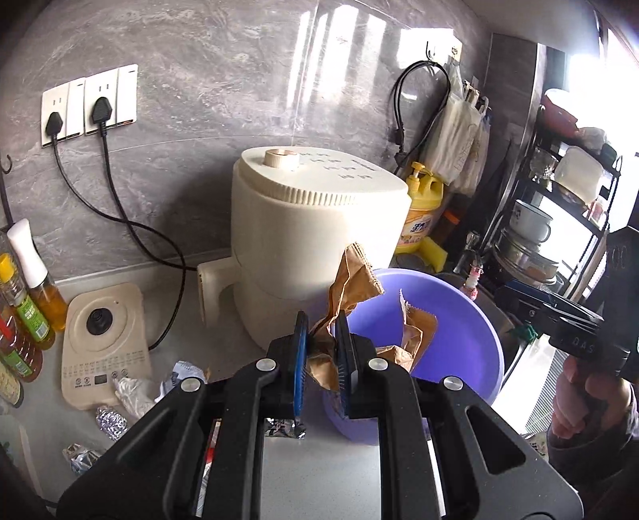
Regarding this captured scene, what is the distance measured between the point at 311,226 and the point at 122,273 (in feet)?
1.235

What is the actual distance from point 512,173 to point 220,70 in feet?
2.448

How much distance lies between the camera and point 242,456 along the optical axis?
0.040m

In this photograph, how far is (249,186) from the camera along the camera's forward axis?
22.9 cm

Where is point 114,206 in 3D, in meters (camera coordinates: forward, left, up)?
(0.284, 0.325, 0.080)

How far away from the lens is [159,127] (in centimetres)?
26.4

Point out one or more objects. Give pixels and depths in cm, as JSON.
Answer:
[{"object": "cream appliance", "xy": [315, 223], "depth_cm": 21.2}, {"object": "crumpled brown paper bag", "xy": [352, 288], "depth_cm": 13.1}, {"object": "purple bucket", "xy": [471, 340], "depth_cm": 24.4}, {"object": "bench", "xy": [320, 464], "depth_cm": 21.9}]

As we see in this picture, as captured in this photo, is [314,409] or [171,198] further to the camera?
[171,198]

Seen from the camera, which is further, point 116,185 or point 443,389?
point 116,185

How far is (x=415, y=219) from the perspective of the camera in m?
0.556

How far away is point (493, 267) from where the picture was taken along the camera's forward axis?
22.32 inches

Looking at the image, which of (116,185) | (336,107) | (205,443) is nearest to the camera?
(205,443)

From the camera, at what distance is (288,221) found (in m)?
0.211

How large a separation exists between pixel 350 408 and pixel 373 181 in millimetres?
241

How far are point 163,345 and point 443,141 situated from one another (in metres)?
0.688

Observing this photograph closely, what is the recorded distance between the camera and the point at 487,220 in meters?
0.596

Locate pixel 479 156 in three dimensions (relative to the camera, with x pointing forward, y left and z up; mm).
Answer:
(523, -434, 272)

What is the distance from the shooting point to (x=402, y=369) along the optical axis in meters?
0.072
